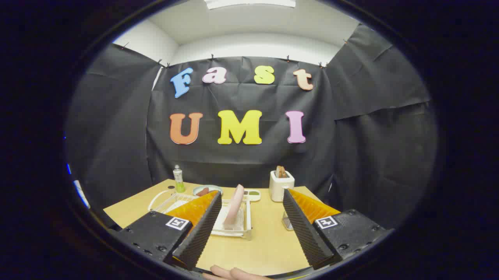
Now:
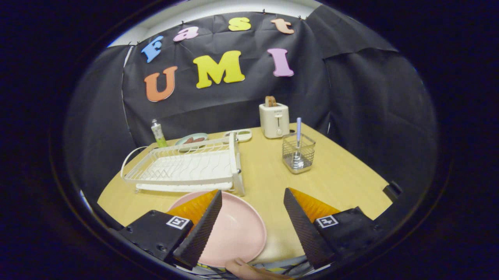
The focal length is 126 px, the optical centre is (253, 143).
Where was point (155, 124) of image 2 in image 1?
[177, 170]
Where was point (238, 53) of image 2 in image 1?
[259, 113]
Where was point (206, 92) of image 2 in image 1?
[225, 149]
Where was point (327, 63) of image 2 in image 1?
[338, 124]
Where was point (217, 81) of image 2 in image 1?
[237, 141]
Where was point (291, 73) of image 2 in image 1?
[303, 139]
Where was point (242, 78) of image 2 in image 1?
[259, 142]
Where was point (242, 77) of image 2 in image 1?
[259, 141]
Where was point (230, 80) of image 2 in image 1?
[248, 142]
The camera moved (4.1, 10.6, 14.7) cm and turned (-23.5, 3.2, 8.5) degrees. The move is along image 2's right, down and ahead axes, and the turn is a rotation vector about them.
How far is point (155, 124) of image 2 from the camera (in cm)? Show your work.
Match in image 1: (177, 170)
Lens distortion: too large to triangulate
Depth by eye ≈ 55.1 cm
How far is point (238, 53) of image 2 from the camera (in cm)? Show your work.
Match in image 1: (259, 113)
Lens distortion: too large to triangulate
Depth by eye ≈ 66.4 cm
